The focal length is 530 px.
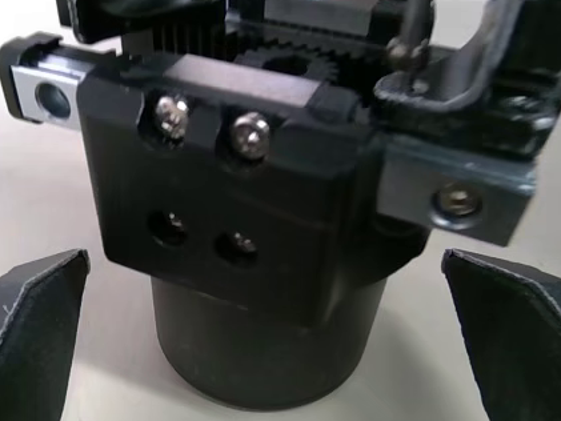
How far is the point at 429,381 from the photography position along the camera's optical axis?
110 mm

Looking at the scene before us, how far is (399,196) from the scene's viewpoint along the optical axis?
6.6 centimetres

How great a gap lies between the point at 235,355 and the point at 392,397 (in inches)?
1.45

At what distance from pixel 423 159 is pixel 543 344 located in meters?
0.032

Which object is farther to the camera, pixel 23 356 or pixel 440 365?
pixel 440 365

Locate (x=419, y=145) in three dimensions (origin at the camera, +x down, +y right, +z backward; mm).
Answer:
(-8, 16, -65)

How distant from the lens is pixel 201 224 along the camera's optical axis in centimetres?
6.5

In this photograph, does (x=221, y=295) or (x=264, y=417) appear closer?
(x=221, y=295)

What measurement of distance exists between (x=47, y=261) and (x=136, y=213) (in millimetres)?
30

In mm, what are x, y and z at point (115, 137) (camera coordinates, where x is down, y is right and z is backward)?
(-9, -20, -62)

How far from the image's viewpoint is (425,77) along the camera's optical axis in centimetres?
6.9

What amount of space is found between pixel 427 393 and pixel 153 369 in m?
0.056

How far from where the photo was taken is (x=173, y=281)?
0.072 metres

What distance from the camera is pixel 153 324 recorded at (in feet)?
0.377

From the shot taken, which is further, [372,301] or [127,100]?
[372,301]

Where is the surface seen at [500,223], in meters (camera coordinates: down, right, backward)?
(0.002, 0.025, -0.064)

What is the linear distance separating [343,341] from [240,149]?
0.049 m

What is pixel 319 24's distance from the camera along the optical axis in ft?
0.297

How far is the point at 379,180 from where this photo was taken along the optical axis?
0.215ft

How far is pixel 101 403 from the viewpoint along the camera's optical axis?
99 millimetres
